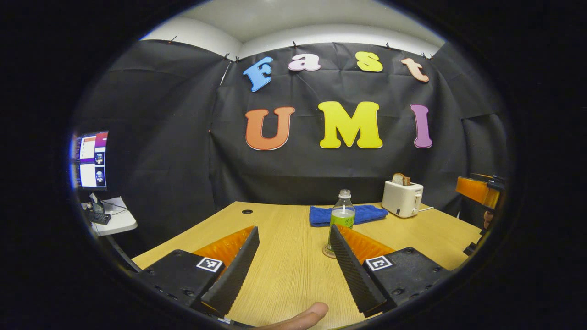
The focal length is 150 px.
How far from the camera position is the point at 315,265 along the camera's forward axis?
27.4 centimetres

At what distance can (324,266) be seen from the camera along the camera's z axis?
0.878 ft

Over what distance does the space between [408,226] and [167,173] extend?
1.138 meters

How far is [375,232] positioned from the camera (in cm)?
41.0

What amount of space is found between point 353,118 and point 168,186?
41.88 inches

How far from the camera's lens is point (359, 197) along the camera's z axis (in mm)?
718

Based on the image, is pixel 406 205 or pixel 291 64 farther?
pixel 291 64

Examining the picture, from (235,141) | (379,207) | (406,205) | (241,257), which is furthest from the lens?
(235,141)

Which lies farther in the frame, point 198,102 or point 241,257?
point 198,102

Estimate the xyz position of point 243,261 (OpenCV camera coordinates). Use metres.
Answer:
(-0.037, 0.080, 0.085)

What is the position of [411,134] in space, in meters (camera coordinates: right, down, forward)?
(0.685, -0.220, 0.621)

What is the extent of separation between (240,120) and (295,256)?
827 millimetres

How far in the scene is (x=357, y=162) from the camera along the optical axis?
69.3 centimetres

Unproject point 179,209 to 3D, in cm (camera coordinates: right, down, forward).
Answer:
(-63.0, 26.1, 60.7)

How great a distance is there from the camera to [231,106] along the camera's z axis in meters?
0.803

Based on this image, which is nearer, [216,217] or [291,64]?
[216,217]

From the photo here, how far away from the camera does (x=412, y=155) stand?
63.4 cm

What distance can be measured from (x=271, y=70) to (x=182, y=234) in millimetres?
1126

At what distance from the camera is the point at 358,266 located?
6.7 cm

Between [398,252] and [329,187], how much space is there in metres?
0.670

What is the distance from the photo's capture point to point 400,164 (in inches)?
25.75

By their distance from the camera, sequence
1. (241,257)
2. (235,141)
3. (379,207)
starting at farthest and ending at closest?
(235,141) > (379,207) > (241,257)

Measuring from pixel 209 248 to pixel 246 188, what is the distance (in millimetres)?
766
